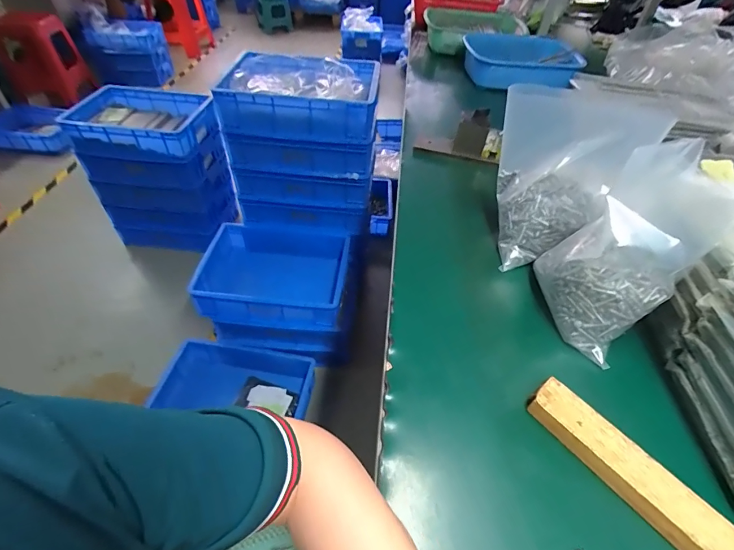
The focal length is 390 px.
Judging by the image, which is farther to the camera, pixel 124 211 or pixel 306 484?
pixel 124 211

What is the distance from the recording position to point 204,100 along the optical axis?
1.363 m

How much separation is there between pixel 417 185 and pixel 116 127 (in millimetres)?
1115

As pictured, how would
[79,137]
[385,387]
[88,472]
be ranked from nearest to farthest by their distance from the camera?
[88,472] < [385,387] < [79,137]

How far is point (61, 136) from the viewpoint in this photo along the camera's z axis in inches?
71.88

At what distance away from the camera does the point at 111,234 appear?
5.296 feet

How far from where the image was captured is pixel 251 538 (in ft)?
1.249

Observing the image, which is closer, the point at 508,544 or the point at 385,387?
the point at 508,544

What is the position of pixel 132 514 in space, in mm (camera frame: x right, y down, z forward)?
(-116, 118, 191)

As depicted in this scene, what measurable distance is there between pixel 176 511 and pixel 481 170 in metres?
0.669

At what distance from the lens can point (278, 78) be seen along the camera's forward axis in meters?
1.094

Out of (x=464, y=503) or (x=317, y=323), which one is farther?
(x=317, y=323)

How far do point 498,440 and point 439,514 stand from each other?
0.091 metres

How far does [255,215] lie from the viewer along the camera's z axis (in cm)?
121.1

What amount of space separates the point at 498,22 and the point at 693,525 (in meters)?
1.255

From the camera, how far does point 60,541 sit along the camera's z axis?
0.155 metres

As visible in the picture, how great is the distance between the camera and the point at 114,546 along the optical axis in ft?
0.583

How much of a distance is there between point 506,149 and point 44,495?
559 millimetres

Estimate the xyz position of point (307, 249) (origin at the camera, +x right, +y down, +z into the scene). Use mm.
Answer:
(-188, -81, 1249)

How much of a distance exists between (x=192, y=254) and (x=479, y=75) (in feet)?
3.900

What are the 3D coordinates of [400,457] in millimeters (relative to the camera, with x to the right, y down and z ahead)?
(31, 166, 350)

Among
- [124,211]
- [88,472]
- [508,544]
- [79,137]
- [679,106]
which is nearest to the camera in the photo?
[88,472]

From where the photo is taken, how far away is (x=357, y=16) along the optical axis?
7.930 ft
